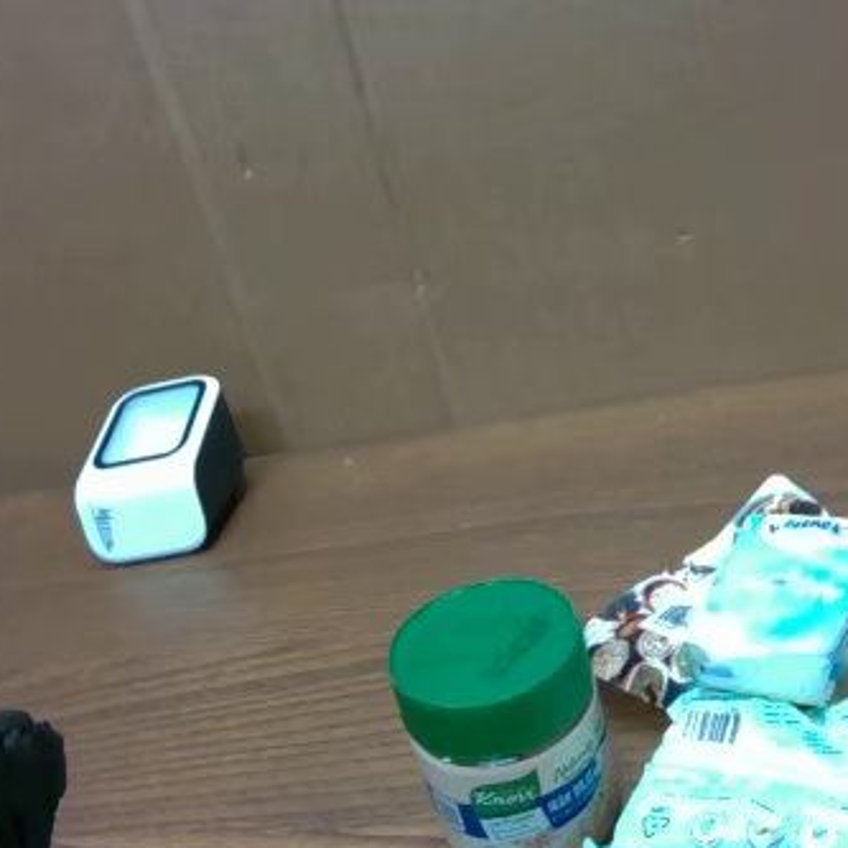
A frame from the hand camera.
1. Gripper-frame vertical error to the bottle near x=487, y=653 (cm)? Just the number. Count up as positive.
-9.7
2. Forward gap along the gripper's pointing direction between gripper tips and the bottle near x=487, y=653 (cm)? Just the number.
14.3
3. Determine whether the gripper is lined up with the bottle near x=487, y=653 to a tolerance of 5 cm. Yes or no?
No.
